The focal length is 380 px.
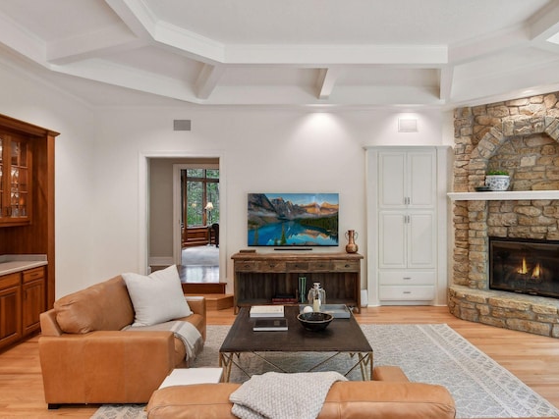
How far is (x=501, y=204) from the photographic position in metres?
4.98

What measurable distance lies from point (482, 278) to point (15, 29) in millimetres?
5938

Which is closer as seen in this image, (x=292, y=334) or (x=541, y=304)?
(x=292, y=334)

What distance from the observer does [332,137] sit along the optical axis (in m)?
5.58

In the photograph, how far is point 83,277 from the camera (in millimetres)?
5374

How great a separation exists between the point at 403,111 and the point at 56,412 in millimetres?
5265

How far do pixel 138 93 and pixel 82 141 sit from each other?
111cm

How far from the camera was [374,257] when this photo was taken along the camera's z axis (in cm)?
551

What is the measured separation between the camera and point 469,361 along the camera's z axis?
11.4ft

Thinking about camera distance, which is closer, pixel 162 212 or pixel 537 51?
pixel 537 51

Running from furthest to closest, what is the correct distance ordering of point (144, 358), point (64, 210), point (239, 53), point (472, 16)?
point (64, 210)
point (239, 53)
point (472, 16)
point (144, 358)

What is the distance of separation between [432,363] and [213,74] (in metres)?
3.82

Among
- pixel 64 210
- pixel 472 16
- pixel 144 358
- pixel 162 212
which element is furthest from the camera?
pixel 162 212

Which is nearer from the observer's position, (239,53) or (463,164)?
(239,53)

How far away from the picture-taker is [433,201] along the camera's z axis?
5.47 m

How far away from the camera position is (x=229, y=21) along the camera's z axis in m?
3.50

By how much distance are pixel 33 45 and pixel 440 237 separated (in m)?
5.45

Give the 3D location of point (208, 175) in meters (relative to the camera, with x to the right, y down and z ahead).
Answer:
(-2.35, -1.15, 12.62)

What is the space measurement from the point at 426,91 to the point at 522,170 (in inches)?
63.5

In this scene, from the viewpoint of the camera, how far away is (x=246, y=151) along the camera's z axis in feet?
18.4

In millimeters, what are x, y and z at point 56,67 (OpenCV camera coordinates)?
(-2366, -1512, 4031)

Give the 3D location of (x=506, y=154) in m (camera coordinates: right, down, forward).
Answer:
(3.01, -0.73, 5.00)

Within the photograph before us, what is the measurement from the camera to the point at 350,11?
3.31 meters
